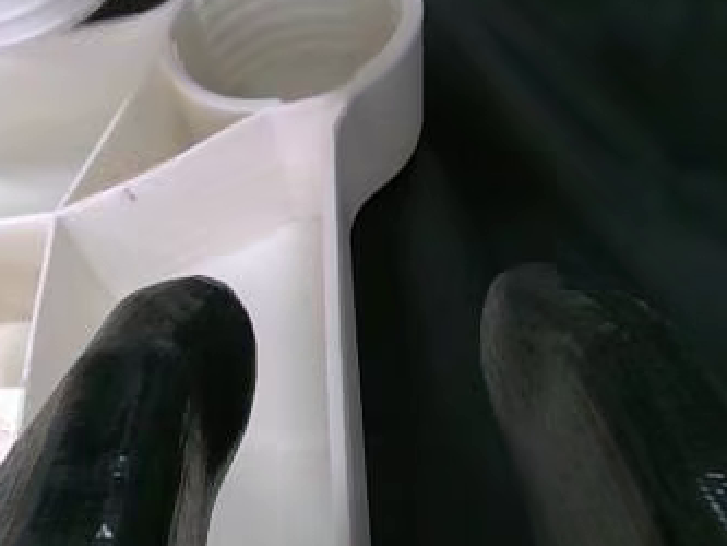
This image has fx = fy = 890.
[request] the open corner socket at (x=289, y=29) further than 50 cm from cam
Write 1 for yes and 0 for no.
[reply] 0
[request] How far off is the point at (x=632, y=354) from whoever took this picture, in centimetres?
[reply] It's roughly 7.4 cm from the lens.
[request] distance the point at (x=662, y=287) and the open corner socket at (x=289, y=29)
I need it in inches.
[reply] approx 4.4 in
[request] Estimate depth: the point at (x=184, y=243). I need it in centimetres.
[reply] Around 18.7 cm.
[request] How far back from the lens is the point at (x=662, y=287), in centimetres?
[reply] I'd estimate 20.3 cm.
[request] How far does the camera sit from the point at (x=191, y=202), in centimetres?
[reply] It's about 18.4 cm away.
